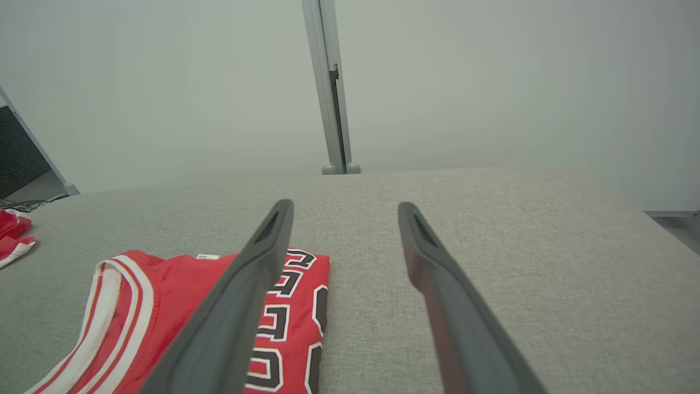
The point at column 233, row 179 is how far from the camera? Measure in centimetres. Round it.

81 cm.

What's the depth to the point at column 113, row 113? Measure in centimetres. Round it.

74 cm.

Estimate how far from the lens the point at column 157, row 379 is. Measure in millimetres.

50 mm.

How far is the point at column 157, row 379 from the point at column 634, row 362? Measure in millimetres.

285 mm.

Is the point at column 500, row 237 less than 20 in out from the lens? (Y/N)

Y.

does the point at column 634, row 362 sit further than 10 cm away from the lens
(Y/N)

Y.

